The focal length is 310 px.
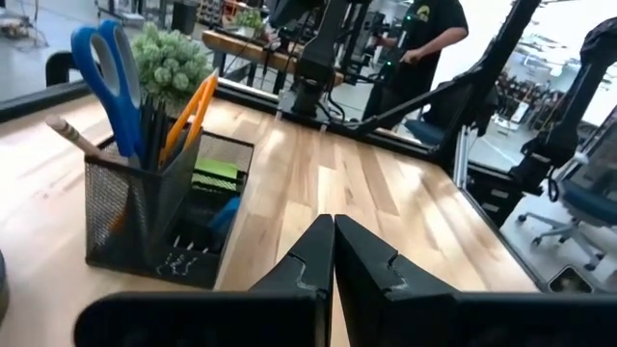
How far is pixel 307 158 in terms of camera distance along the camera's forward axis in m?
0.559

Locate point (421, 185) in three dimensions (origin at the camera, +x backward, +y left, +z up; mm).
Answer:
(-614, -219, -18)

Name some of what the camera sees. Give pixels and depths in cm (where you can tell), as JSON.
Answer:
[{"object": "person", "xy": [429, 39]}, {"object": "organizer", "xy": [154, 212], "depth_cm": 23.4}]

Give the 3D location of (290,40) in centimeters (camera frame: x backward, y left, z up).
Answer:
(-177.8, 11.4, 77.8)

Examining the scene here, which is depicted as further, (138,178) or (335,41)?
(335,41)

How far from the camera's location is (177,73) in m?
0.416

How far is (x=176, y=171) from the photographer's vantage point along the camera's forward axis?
0.837ft

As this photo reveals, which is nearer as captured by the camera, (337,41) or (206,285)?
(206,285)

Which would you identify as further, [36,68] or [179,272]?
[36,68]

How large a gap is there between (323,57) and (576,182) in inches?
117.23

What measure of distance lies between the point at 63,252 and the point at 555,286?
542 mm

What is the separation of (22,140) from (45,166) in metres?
0.063

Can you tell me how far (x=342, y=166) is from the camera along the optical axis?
0.577m

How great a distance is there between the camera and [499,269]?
1.414 feet

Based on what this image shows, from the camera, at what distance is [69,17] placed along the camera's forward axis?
3821mm

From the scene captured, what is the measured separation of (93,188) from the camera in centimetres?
21.5

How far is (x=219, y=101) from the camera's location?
0.687 metres

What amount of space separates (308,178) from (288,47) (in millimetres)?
1461
